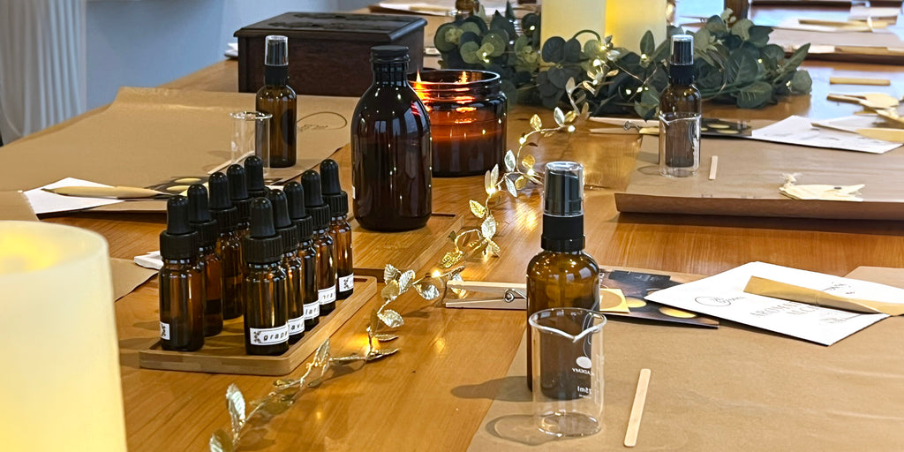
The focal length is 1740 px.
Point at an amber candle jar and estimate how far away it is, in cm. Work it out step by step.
Location: (463, 120)
Edges: (451, 70), (477, 174)
Span in pixels = √((477 − 451)² + (174 − 70)²) = 107 px
Real span ≈ 8.6 cm
Depth = focal length × real span / span in pixels = 1740 × 8.6 / 107 = 139.9 cm
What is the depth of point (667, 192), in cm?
127.1
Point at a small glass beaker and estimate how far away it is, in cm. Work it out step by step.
Location: (568, 371)
Edges: (565, 307), (569, 436)
Span in pixels = √((569 − 565)² + (436 − 307)²) = 129 px
Real span ≈ 6.4 cm
Depth = focal length × real span / span in pixels = 1740 × 6.4 / 129 = 86.3 cm
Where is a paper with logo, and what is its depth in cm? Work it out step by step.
Location: (765, 307)
Edges: (648, 295), (887, 316)
Span in pixels = √((887 − 648)² + (316 − 295)²) = 240 px
Real span ≈ 14.0 cm
Depth = focal length × real span / span in pixels = 1740 × 14.0 / 240 = 101.5 cm
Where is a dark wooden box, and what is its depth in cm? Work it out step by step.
Location: (327, 48)
Edges: (238, 60), (423, 38)
Span in pixels = √((423 − 238)² + (60 − 38)²) = 186 px
Real span ≈ 18.9 cm
Depth = focal length × real span / span in pixels = 1740 × 18.9 / 186 = 176.8 cm
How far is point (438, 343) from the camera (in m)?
0.976
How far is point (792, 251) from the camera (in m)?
1.166
